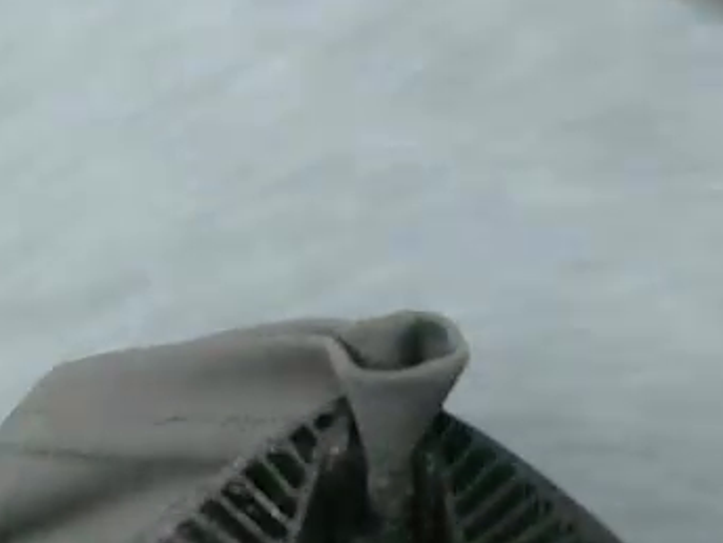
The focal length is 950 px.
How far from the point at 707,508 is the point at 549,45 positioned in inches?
7.08

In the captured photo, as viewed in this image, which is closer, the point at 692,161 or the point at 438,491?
the point at 438,491

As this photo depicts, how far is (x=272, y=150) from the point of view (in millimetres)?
346

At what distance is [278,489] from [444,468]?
2.0 centimetres

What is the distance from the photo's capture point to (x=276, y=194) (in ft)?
1.12

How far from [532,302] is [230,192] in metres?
0.11

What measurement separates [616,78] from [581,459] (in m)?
0.15

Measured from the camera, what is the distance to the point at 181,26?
360mm

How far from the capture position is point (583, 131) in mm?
353

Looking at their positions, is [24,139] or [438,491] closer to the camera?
[438,491]

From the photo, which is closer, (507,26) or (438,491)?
(438,491)

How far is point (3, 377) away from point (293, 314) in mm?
93

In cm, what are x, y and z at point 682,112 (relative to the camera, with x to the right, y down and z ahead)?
(12.2, -6.1, 35.8)

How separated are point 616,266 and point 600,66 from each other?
8.1 centimetres

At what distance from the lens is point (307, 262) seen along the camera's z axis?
33.4 centimetres

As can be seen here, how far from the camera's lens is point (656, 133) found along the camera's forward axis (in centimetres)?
35.4

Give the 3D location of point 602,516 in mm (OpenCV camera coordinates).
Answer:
(79, 81, 309)

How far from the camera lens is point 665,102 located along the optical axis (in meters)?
0.36

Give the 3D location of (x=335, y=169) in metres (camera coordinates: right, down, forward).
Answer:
(-0.009, -0.037, 0.345)

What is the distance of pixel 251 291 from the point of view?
330 mm

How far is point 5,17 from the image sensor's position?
1.172 feet
